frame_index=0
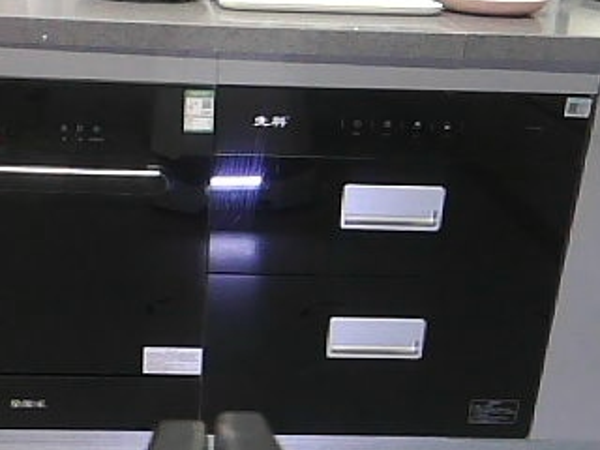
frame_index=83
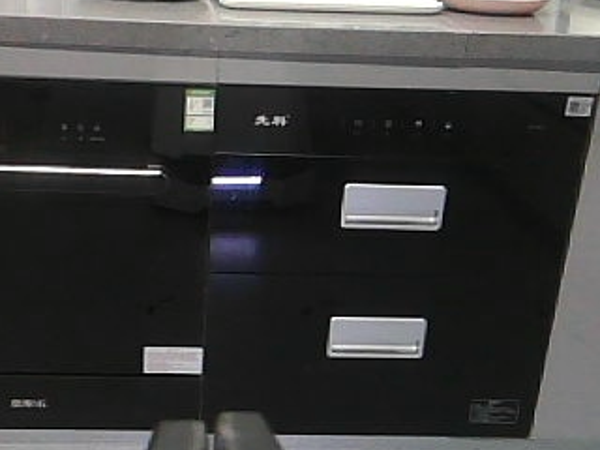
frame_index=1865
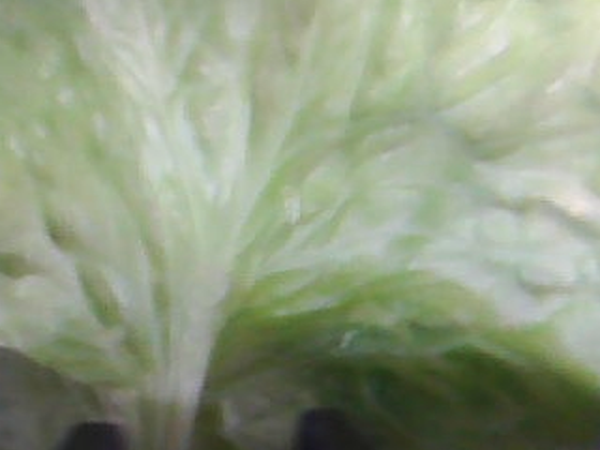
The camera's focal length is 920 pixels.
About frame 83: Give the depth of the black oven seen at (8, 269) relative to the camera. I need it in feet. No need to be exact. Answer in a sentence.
Judging by eye, the black oven seen at (8, 269) is 5 ft from the camera.
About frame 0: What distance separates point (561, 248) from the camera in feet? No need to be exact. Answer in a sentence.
The estimated depth of point (561, 248) from the camera is 5 ft.
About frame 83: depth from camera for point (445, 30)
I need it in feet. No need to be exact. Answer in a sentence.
The estimated depth of point (445, 30) from the camera is 5 ft.
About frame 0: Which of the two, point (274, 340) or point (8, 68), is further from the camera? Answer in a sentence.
Between point (8, 68) and point (274, 340), the one that lies farther from the camera is point (274, 340).
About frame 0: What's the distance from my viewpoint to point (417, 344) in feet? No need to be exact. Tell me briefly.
The image puts point (417, 344) at a depth of 5 ft.
